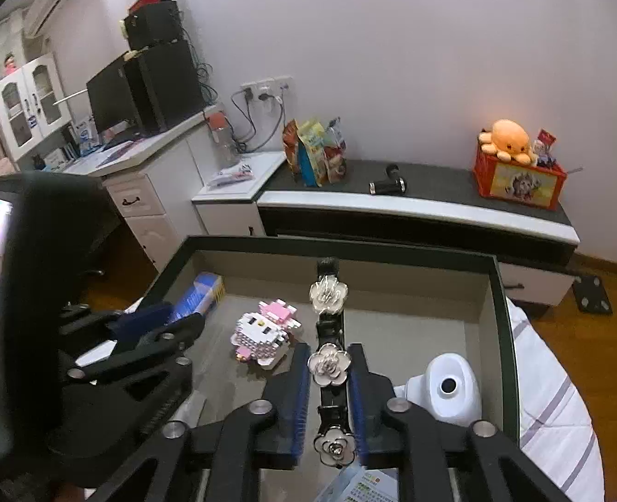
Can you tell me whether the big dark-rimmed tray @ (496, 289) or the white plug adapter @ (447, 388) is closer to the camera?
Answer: The white plug adapter.
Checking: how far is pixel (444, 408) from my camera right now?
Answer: 0.120 meters.
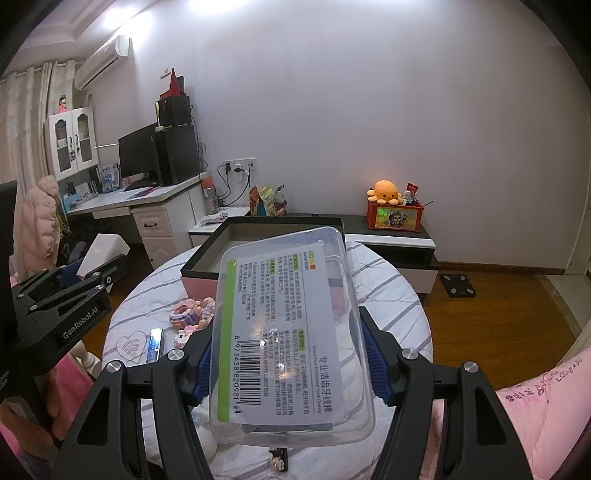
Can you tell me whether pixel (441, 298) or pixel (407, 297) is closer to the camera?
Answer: Pixel (407, 297).
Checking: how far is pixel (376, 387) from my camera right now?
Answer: 0.070 meters.
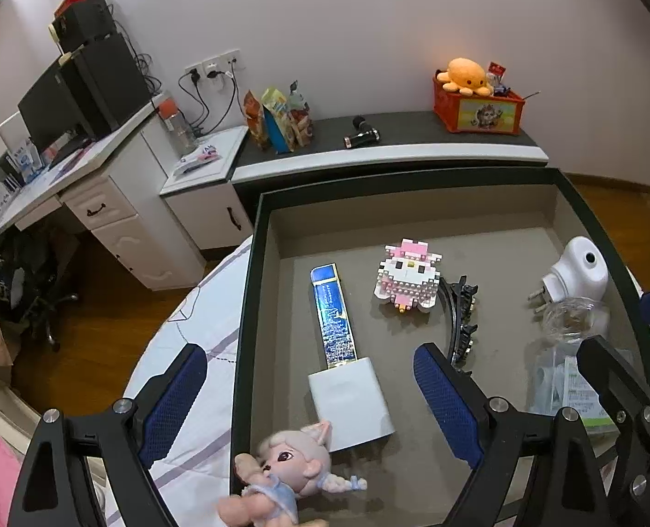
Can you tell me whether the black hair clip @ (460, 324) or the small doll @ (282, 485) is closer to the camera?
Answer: The small doll.
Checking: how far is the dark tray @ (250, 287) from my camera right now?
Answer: 0.171 meters.
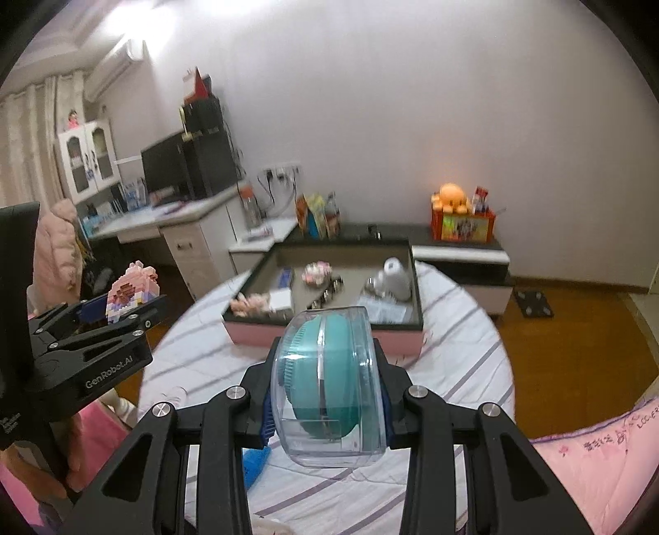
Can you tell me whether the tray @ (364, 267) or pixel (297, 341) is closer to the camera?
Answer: Pixel (297, 341).
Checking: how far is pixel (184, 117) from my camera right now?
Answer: 1.007 meters.
